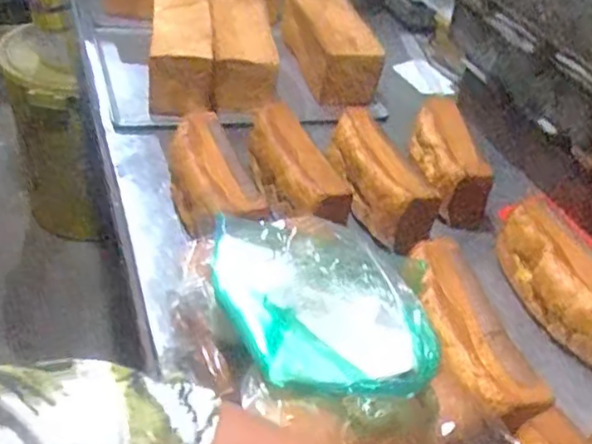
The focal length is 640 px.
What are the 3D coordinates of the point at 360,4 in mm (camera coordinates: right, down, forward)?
(133, -453, 1379)

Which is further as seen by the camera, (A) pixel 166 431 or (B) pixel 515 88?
(B) pixel 515 88

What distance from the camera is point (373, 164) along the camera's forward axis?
0.850m

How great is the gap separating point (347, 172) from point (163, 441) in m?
0.661

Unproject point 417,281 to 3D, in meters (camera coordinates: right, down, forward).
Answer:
(0.123, 0.061, 0.665)

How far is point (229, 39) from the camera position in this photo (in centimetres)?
96.7

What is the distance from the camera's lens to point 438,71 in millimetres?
1309

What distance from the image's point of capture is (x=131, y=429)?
22.8 cm

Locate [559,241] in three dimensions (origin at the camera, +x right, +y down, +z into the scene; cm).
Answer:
(29.5, 2.3, 74.6)

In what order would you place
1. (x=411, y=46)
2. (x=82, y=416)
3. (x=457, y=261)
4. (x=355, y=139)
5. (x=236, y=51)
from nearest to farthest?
(x=82, y=416)
(x=457, y=261)
(x=355, y=139)
(x=236, y=51)
(x=411, y=46)

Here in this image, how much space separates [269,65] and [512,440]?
0.650 meters

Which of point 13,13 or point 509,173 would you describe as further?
point 13,13

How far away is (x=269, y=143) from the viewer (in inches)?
36.53

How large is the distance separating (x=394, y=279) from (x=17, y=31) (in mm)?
1639

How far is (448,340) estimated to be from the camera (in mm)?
628

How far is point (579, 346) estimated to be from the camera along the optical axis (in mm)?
708

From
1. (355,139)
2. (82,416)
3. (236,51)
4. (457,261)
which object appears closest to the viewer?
(82,416)

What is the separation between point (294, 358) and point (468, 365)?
0.595 ft

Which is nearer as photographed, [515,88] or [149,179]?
[149,179]

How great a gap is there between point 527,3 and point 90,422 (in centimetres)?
86.3

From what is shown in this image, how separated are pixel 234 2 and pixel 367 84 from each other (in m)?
0.271

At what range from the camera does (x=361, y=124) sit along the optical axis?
34.80 inches

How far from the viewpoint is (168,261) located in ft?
2.709
